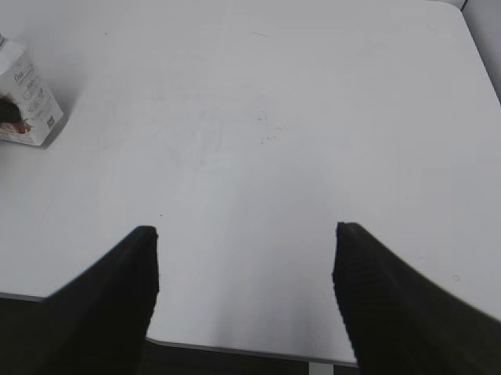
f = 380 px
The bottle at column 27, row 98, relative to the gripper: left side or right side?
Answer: Left, as far as I can tell.
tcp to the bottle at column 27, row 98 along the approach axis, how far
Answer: About 30.2 cm, forward only.
